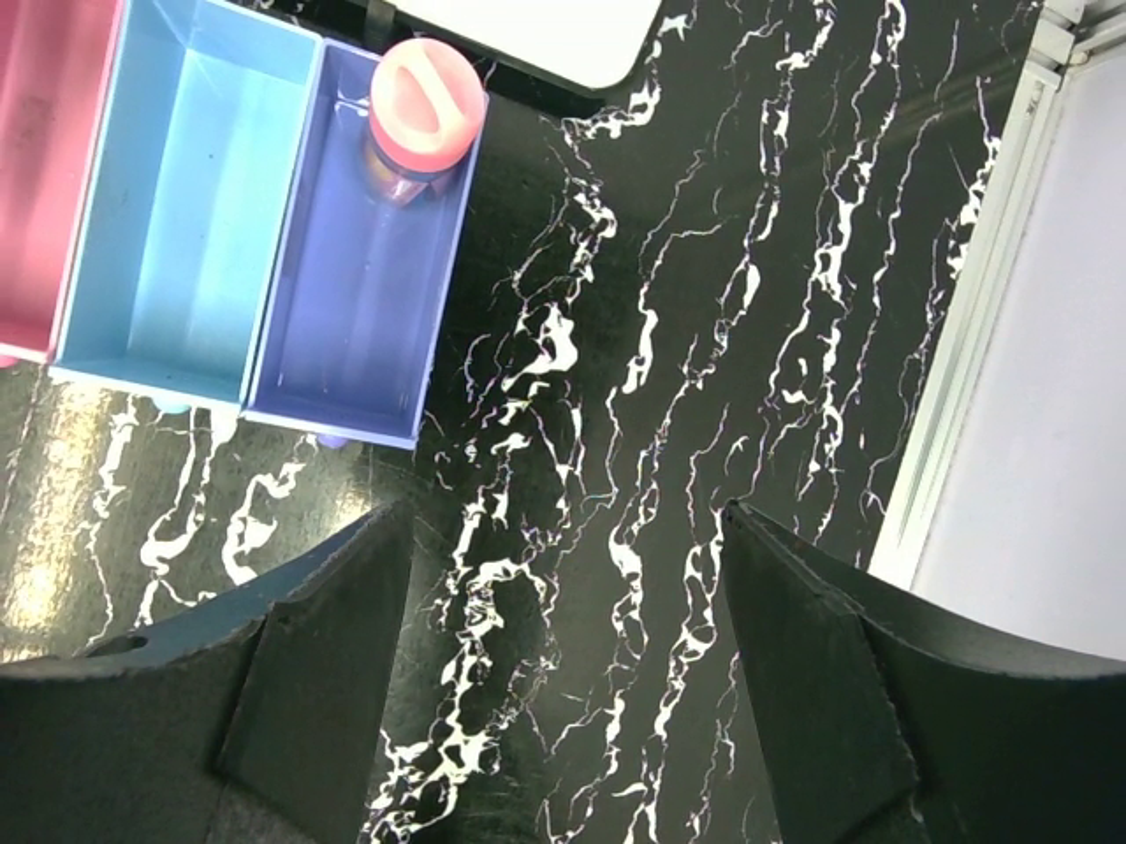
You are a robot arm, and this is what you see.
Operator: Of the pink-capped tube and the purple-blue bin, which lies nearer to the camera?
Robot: Pretty sure it's the pink-capped tube.
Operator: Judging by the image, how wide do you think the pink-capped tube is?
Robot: roughly 4.1 cm
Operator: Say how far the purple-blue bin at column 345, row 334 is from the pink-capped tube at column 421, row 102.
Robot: Around 15.7 cm, point to point.
